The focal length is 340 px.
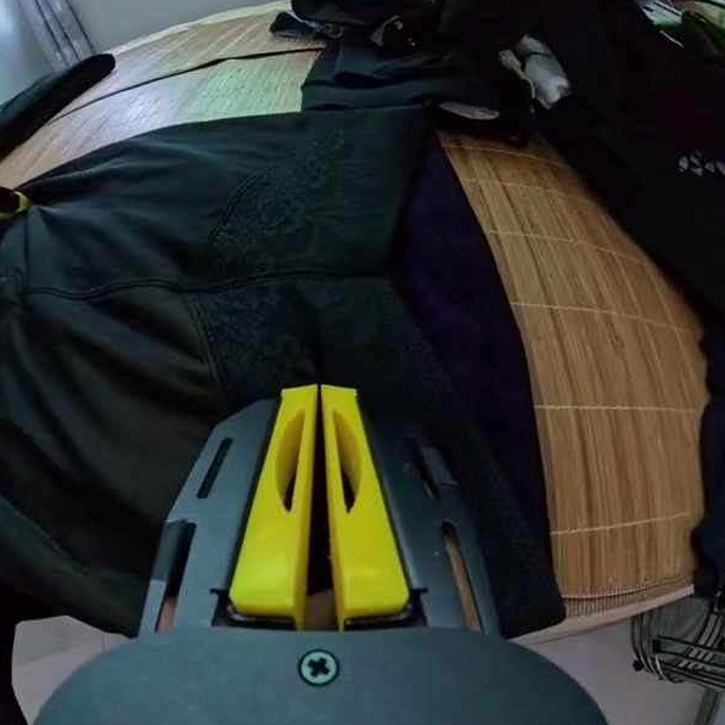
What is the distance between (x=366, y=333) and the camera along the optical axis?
18.3cm

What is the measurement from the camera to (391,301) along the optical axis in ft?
0.644

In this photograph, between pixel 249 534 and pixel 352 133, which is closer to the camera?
pixel 249 534

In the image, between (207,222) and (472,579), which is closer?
(472,579)

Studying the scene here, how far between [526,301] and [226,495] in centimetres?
21.1

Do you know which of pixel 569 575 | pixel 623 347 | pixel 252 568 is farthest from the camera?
pixel 623 347

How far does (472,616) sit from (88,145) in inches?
25.11

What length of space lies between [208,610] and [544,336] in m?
0.217

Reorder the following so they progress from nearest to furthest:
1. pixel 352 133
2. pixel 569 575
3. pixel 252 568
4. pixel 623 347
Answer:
pixel 252 568
pixel 569 575
pixel 623 347
pixel 352 133

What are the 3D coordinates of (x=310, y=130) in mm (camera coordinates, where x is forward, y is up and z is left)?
(277, 217, 42)

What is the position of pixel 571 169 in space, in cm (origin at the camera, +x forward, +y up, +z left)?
(30.2, 21.2, -22.6)

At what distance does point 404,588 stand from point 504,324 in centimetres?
17.0

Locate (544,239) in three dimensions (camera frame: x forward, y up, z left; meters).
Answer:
(0.241, 0.099, -0.143)

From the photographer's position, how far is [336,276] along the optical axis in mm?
203

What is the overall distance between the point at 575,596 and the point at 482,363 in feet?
0.446

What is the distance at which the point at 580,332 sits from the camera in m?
0.201

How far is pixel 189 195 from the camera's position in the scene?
229 millimetres

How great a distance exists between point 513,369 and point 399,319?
7.0cm

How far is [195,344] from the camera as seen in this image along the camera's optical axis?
0.170 m

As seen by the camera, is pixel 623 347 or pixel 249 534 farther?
pixel 623 347

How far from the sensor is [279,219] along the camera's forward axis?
0.218 metres

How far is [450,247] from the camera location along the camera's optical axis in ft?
0.721

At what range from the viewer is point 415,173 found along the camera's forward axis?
0.255m
